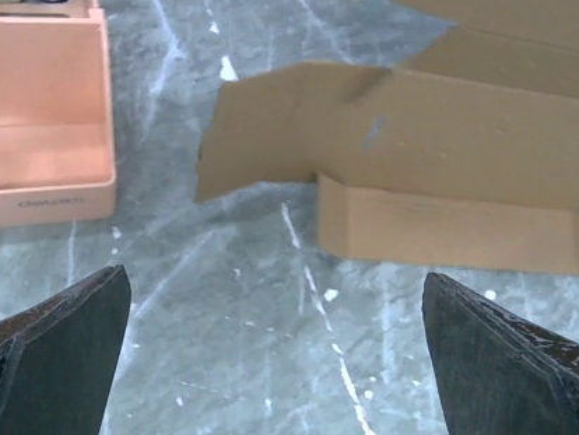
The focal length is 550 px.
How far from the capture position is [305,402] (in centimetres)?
29.8

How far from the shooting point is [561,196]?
37.1 cm

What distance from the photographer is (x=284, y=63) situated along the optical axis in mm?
385

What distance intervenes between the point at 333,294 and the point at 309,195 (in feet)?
0.214

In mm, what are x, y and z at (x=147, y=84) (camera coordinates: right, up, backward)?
(-90, 85, -346)

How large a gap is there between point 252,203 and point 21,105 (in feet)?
0.459

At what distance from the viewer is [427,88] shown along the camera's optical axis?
11.22 inches

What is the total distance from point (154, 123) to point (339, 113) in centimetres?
11.8

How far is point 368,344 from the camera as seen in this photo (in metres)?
0.322

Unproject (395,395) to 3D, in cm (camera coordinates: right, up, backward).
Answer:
(6.0, -10.2, -31.5)

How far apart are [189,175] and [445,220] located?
170 mm

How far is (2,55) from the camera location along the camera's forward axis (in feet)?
0.831

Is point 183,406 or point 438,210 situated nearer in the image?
point 183,406

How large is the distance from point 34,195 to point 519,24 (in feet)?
0.757

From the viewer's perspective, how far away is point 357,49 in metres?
0.409

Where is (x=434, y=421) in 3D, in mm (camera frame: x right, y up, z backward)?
(83, -117, -315)

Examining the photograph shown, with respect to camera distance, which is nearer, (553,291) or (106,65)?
(106,65)

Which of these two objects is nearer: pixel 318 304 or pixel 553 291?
pixel 318 304

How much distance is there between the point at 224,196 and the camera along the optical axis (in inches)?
13.04

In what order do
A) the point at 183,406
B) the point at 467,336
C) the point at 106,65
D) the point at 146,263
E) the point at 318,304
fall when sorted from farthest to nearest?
the point at 318,304 → the point at 146,263 → the point at 183,406 → the point at 106,65 → the point at 467,336

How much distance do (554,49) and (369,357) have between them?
0.187 metres

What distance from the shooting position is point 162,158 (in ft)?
1.081

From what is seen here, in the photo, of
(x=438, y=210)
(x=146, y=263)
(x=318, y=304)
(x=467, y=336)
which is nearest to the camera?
(x=467, y=336)
